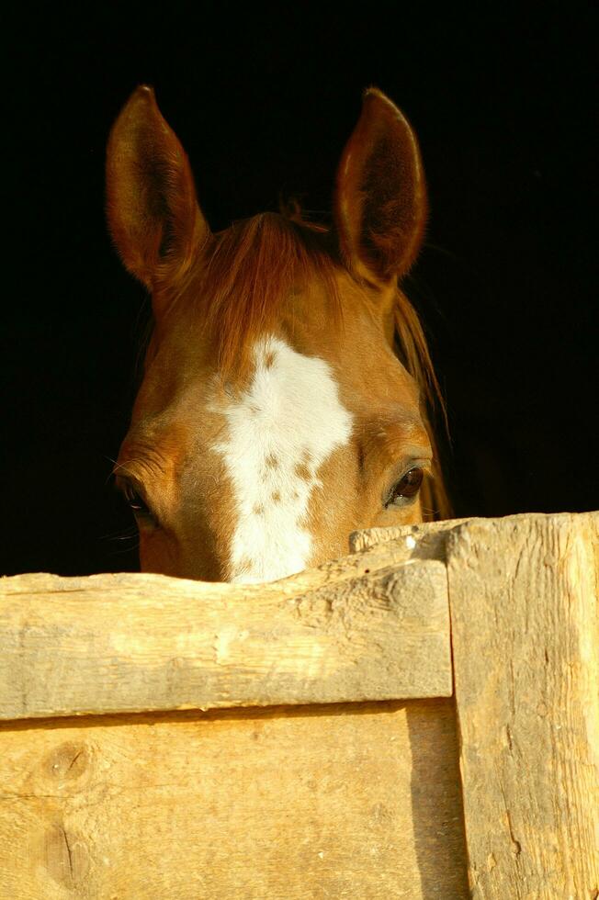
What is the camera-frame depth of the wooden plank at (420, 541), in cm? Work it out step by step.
Opposite edges: (356, 533), (476, 518)
Physical size parallel to the image plane ≈ 8.6 cm
Size in the image = √((476 − 356)² + (533 − 518)²) = 121 px
Focal length ≈ 7580 px
Distance from the camera = focal length × physical size ÷ size in the image = 7580 × 8.6 ÷ 121 = 538.7 cm
